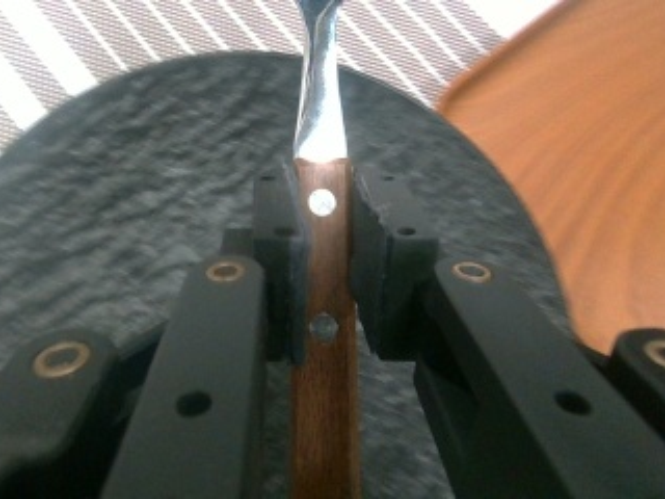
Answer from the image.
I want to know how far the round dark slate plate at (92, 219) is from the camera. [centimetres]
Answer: 14.3 centimetres
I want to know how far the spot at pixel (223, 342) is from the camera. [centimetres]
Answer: 6.2 centimetres
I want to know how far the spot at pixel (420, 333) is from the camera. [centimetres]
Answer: 8.8 centimetres
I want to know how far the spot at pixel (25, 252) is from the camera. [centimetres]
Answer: 13.5 centimetres
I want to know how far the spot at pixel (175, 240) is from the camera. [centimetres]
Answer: 15.0 centimetres
